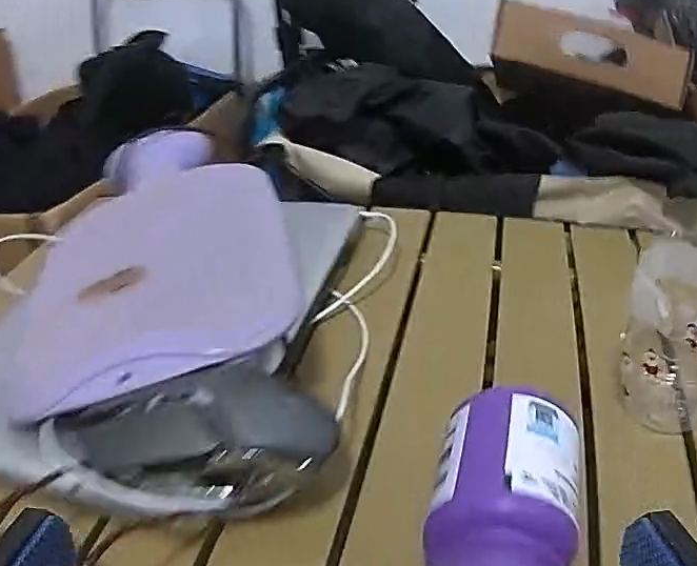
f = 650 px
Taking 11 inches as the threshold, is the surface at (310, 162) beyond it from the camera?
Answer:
Yes.
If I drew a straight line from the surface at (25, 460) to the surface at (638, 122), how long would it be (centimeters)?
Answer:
54.7 centimeters
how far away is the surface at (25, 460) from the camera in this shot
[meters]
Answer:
Approximately 0.293 meters.
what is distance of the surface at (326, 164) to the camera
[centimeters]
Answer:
I'd say 66.2 centimeters.
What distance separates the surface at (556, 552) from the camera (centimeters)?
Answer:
21.0 centimeters, roughly.
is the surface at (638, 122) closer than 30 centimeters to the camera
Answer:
No.
